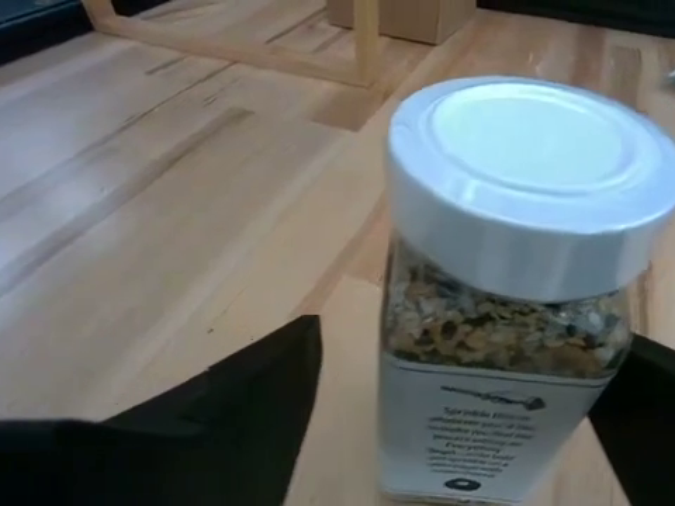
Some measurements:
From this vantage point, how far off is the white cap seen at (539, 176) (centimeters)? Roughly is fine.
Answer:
7 cm.
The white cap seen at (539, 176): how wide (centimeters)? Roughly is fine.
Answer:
4 cm.
